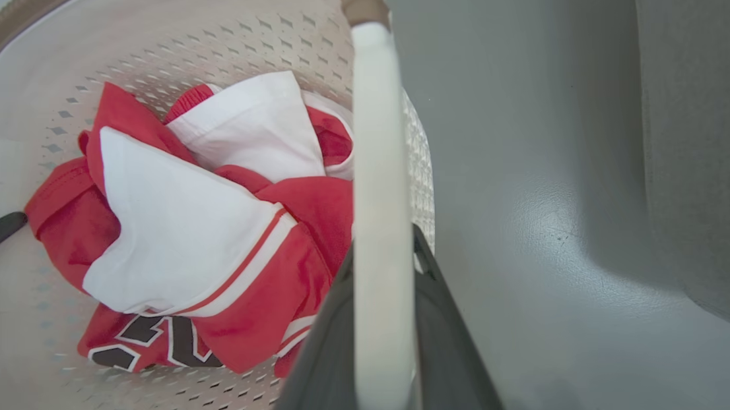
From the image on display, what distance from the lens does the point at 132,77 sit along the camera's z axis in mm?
201

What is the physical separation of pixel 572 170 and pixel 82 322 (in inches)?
14.24

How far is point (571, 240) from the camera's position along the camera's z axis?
0.21m

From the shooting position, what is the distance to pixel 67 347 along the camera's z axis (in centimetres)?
22.2

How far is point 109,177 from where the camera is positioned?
0.640ft

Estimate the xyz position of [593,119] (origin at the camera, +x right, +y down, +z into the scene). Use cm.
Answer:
(15.4, -5.8, 20.9)

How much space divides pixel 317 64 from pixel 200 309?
0.535ft

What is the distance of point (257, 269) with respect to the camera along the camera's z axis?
0.20 metres

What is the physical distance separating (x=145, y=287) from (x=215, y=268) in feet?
0.17

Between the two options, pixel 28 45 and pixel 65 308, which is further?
pixel 65 308

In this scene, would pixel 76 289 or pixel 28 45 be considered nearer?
pixel 28 45

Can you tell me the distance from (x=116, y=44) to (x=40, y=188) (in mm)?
126

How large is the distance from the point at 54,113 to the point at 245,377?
218 mm

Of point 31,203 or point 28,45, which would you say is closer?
point 28,45

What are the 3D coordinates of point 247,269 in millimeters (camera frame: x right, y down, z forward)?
(-70, 38, 194)

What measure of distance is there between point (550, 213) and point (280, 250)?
0.18 m

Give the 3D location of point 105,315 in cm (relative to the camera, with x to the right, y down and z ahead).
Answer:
(-17.8, 7.6, 22.3)

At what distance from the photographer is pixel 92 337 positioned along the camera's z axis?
8.64 inches

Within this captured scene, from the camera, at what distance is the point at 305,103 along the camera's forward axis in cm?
19.0

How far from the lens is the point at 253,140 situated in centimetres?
20.1

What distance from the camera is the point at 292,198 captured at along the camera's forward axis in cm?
20.2
